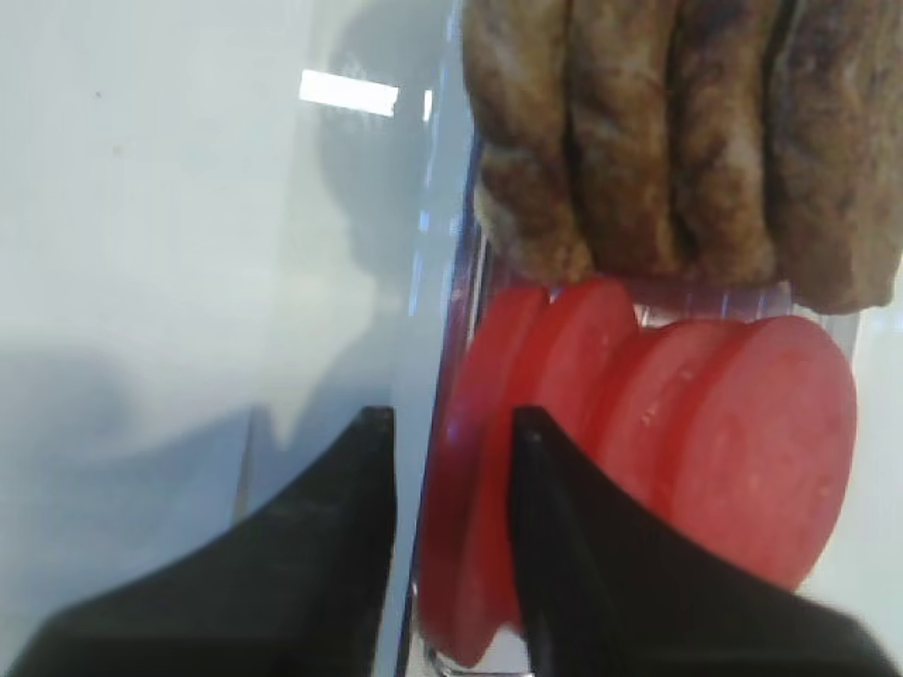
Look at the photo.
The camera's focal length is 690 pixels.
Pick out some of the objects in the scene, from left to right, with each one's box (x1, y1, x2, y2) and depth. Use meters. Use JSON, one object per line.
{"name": "brown sausage patty", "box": [463, 0, 593, 283], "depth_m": 0.111}
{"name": "brown sausage patty", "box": [569, 0, 684, 275], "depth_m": 0.113}
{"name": "brown sausage patty", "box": [672, 0, 782, 285], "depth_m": 0.121}
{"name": "brown sausage patty", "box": [768, 0, 903, 313], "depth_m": 0.130}

